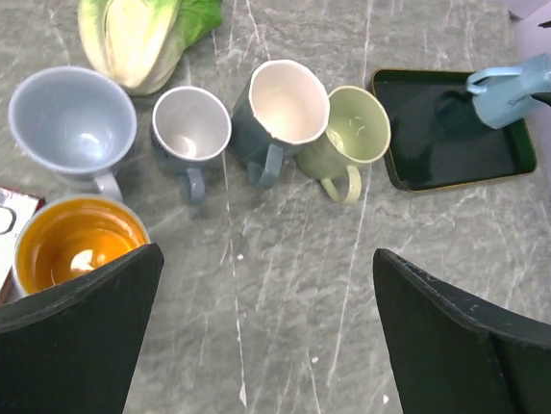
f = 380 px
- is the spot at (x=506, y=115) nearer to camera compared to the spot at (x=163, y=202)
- no
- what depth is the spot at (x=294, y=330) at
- about 16.4 in
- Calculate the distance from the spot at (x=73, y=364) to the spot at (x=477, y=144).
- about 25.6 in
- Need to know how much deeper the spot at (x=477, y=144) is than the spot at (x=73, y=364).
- about 20.2 in
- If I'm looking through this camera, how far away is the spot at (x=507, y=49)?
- about 27.6 in
